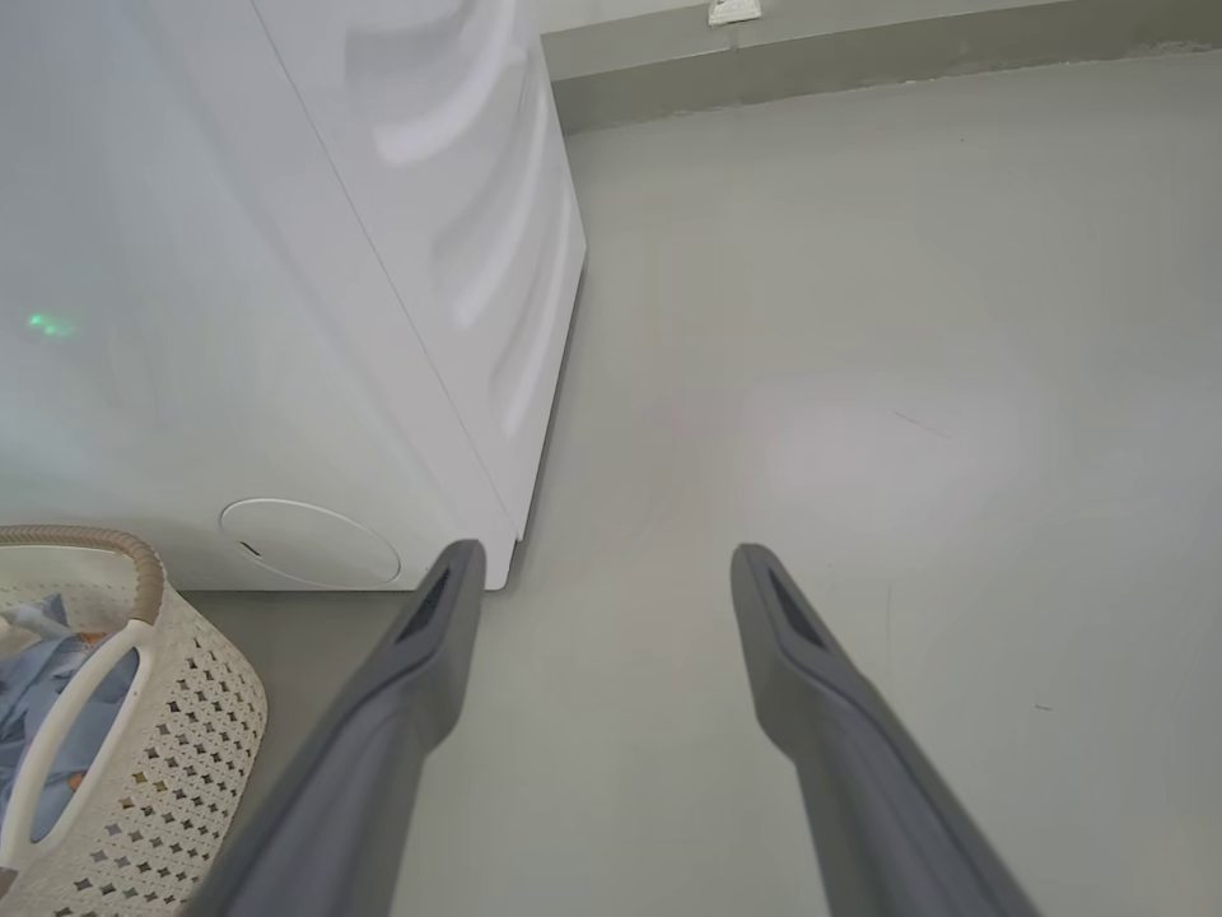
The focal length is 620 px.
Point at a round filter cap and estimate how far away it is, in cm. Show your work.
Position in the image: (309, 540)
Endpoints: (222, 515), (397, 573)
Apparent size = √((397 − 222)² + (573 − 515)²) = 184 px
True size ≈ 8.9 cm
Distance = focal length × true size / apparent size = 620 × 8.9 / 184 = 30.0 cm
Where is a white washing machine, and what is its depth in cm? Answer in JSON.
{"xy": [197, 282], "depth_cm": 18.6}
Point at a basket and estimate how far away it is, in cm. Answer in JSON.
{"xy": [182, 753], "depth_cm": 26.5}
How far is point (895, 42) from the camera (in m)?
0.551
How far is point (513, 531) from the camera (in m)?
0.343
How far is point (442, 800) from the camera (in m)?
0.296
